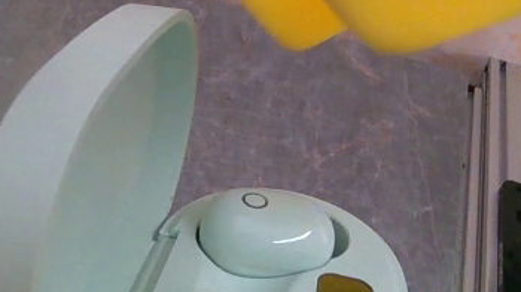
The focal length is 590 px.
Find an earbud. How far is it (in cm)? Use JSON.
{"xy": [258, 233], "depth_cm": 8.7}
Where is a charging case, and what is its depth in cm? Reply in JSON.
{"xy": [69, 270], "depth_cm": 7.3}
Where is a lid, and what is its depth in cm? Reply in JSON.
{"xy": [63, 175], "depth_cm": 5.0}
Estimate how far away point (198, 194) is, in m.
0.495
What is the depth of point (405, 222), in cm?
50.6
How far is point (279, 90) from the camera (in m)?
0.613
